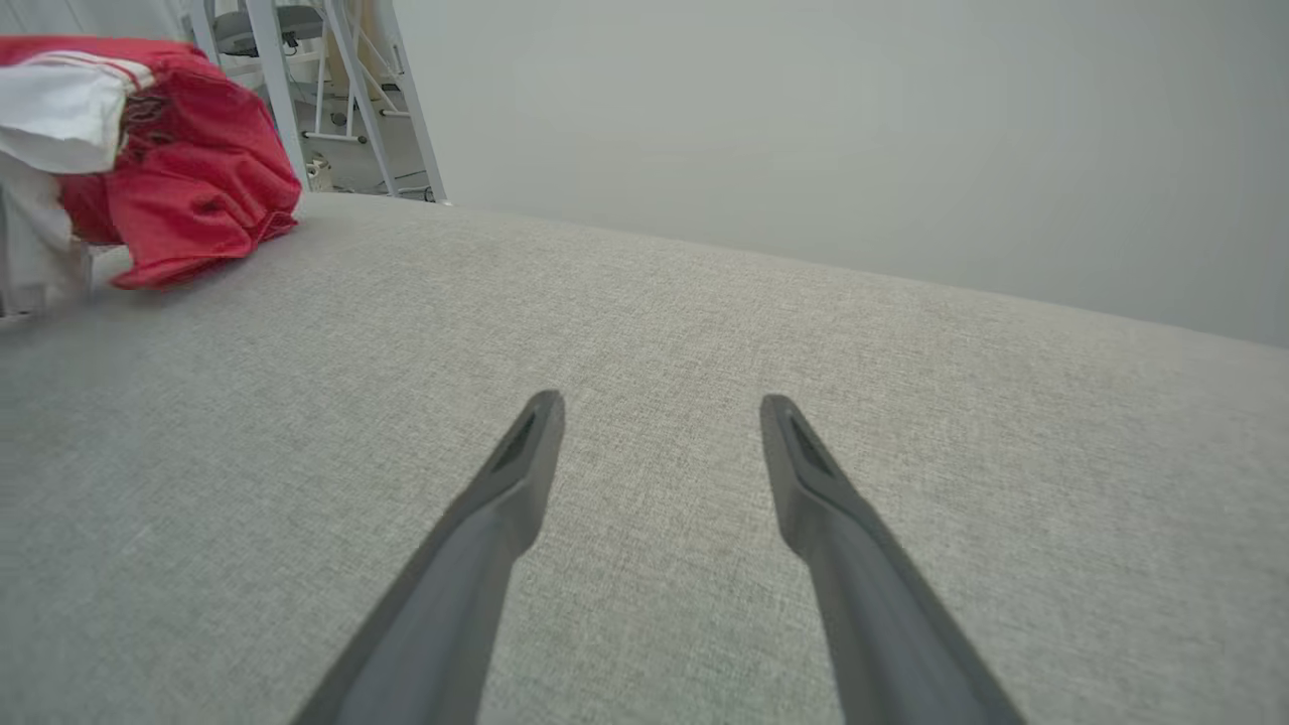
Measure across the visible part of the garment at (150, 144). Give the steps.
Actual span ≈ 15.2 cm
Edges: (150, 40), (150, 287)
Span in pixels = 287 - 40 = 247 px
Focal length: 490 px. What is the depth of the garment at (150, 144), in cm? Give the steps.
Distance from the camera = focal length × actual span / span in pixels = 490 × 15.2 / 247 = 30.2 cm
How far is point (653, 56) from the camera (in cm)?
51.1
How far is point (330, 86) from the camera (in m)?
2.237
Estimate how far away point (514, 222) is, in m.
0.399
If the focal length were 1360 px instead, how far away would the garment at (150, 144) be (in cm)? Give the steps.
Distance from the camera = focal length × actual span / span in pixels = 1360 × 15.2 / 247 = 83.7 cm
